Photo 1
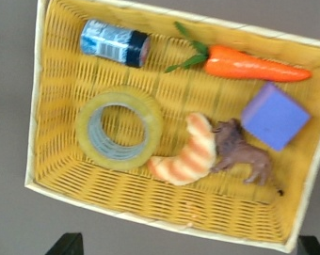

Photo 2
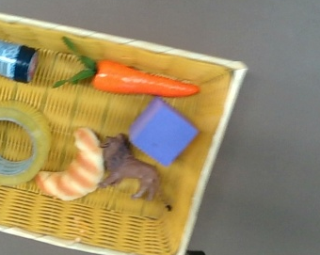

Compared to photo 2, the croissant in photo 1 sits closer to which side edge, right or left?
right
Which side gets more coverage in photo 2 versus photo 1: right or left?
right
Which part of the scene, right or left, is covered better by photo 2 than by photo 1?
right
